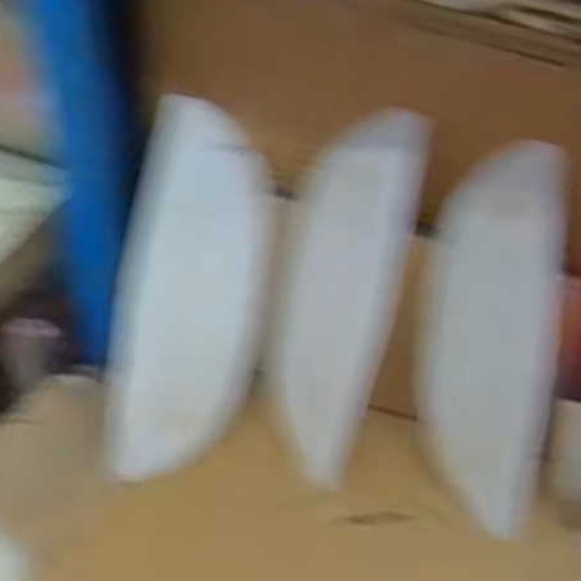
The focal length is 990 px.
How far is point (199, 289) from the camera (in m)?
0.561
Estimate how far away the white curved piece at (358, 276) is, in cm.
56.5
